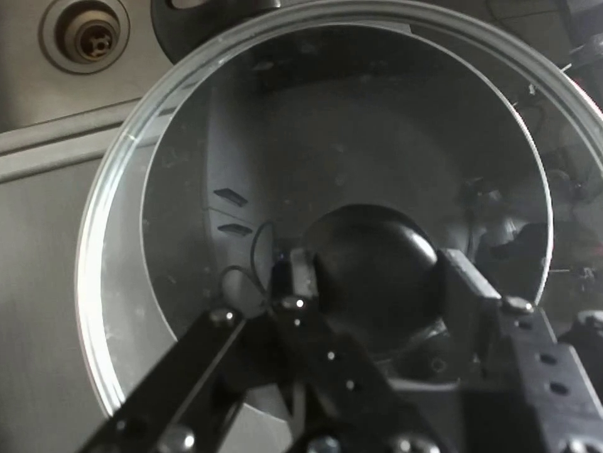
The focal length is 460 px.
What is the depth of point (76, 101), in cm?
58.8
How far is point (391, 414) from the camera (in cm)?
7.9
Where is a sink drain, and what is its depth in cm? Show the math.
Pixel: (85, 24)
Edges: (40, 36), (128, 36)
Size in pixels = 128 - 40 = 88 px
Real size: about 11.5 cm
Depth = focal length * real size / size in pixels = 460 * 11.5 / 88 = 60.1 cm
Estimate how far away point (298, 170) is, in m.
0.231
